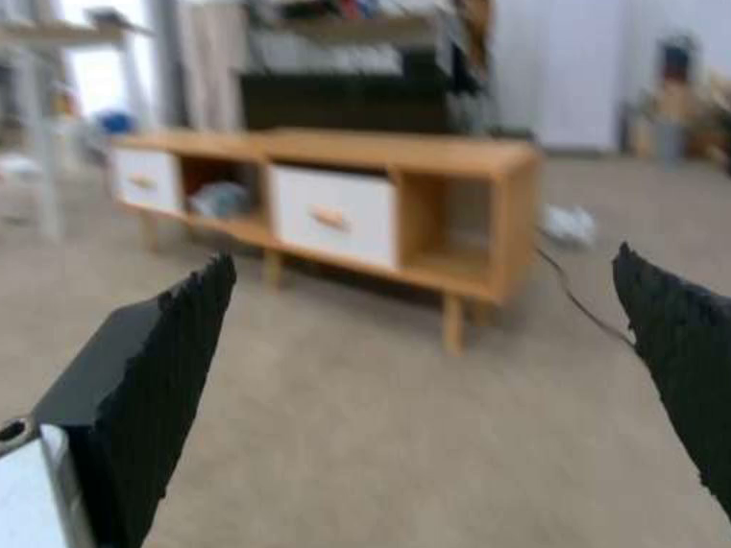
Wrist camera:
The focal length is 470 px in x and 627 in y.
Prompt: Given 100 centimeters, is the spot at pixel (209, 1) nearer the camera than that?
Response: No

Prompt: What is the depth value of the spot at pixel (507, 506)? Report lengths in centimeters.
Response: Approx. 82.5 centimeters

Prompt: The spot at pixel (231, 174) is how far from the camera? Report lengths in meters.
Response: Approx. 1.912 meters

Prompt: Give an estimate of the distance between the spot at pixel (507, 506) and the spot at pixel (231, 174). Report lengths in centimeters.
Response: Approx. 147.7 centimeters

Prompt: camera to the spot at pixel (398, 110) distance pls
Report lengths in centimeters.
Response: Approx. 156.1 centimeters

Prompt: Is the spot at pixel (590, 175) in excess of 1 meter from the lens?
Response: Yes

